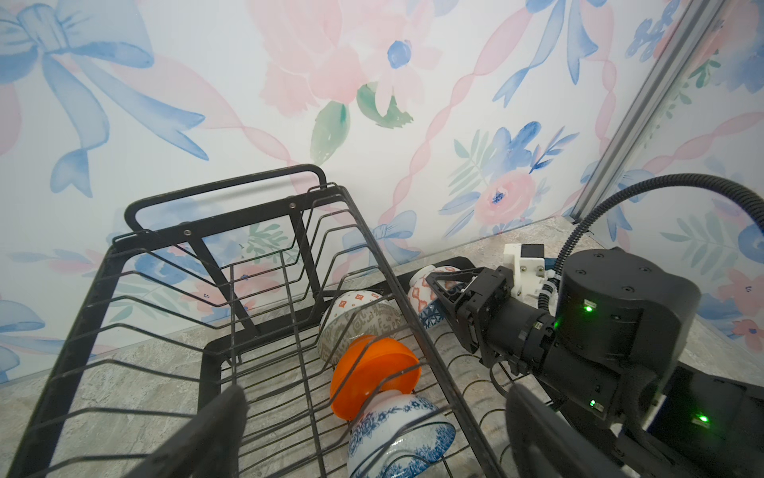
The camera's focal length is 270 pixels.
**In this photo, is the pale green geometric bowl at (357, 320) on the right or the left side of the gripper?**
left

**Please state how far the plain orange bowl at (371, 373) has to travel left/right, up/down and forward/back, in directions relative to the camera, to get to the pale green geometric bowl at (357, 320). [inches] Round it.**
1 inch to the left, 2 inches up and 1 inch forward

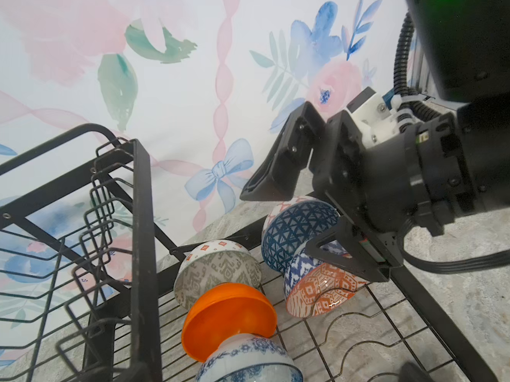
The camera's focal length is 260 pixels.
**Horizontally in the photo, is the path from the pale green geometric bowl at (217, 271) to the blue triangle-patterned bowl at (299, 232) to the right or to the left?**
right

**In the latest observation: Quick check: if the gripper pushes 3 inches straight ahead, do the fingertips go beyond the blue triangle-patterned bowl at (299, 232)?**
no

